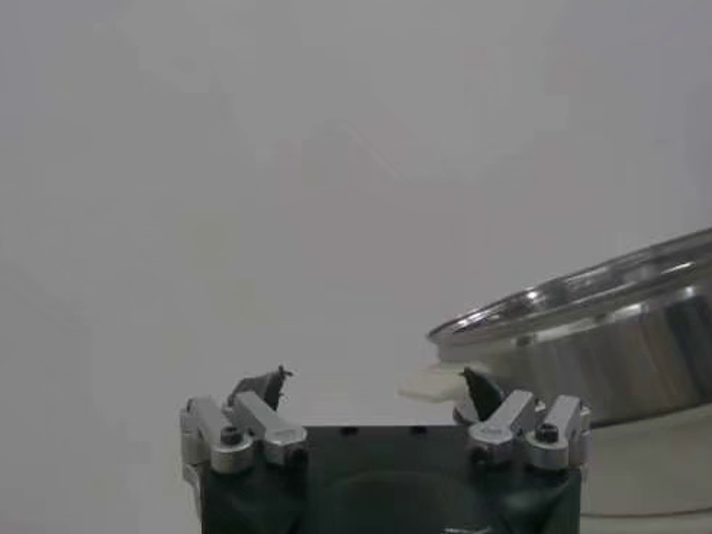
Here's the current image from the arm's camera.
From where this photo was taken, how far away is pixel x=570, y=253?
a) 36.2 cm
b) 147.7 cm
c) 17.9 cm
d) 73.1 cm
d)
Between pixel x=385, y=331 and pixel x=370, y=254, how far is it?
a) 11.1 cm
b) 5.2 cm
a)
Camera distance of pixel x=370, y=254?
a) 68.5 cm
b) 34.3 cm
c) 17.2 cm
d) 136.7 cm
a)
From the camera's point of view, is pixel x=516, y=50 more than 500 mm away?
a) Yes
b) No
a)
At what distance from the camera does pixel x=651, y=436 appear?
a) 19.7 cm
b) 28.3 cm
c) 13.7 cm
b)
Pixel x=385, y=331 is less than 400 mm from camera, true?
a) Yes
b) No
b)
